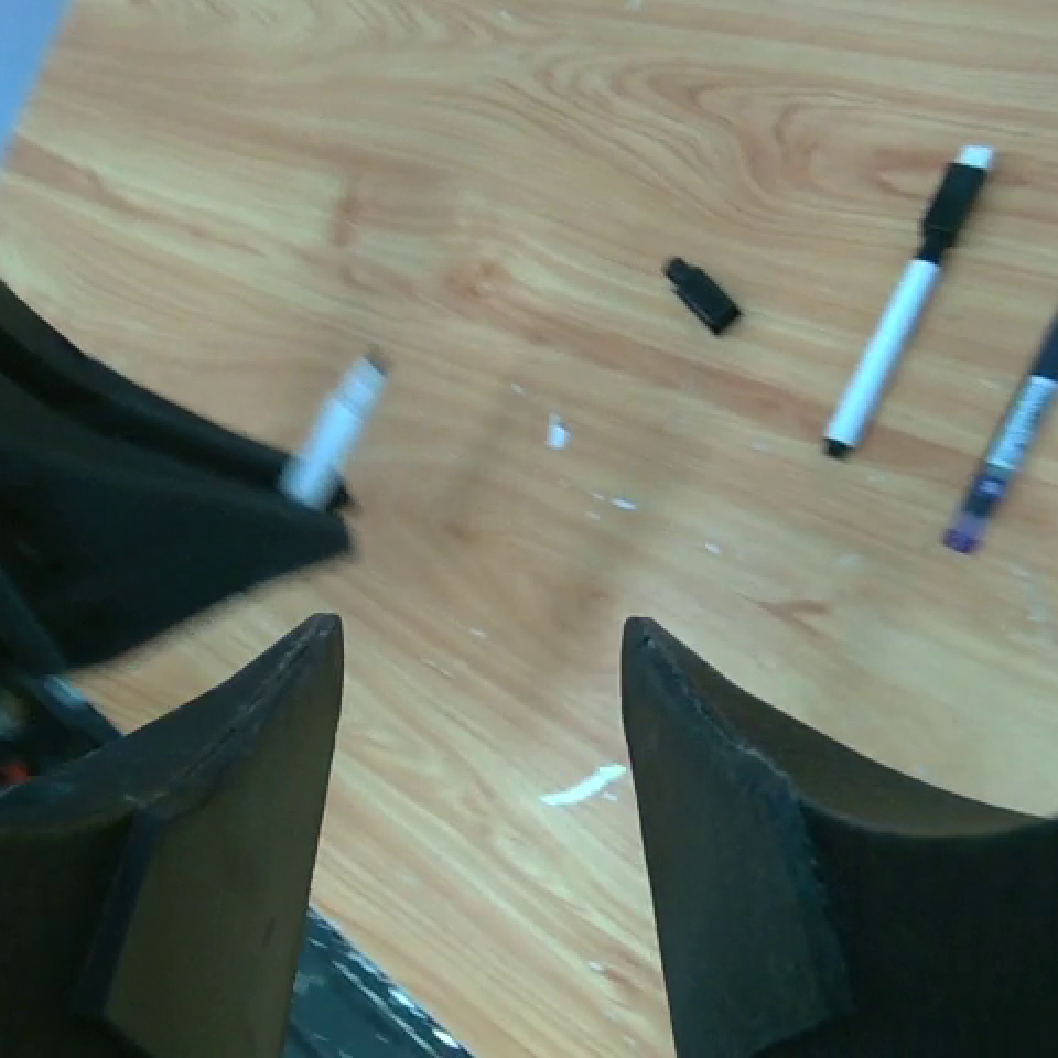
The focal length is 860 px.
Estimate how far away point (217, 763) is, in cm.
8.4
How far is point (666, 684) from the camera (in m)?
0.115
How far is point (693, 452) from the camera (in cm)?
31.9
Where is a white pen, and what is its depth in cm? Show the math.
Pixel: (962, 186)
Endpoints: (831, 455), (979, 145)
Apparent size = √((979 − 831)² + (455 − 145)²) = 344 px
Physical size ≈ 11.2 cm
Depth = focal length × physical size ÷ apparent size = 860 × 11.2 ÷ 344 = 28.0 cm
